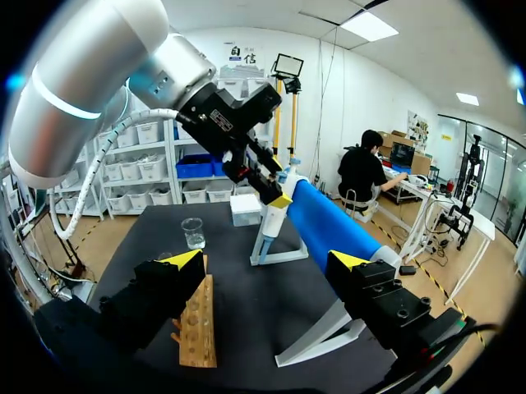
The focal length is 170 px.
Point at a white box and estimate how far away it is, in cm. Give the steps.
Location: (245, 205)
Edge pixels: (232, 211), (260, 208)
Span in pixels = √((260 − 232)² + (211 − 208)²) = 28 px
Real span ≈ 10.1 cm
Distance = focal length × real span ÷ span in pixels = 170 × 10.1 ÷ 28 = 61.3 cm
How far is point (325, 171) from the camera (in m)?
2.70
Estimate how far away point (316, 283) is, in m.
0.38
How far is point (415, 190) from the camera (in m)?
1.14
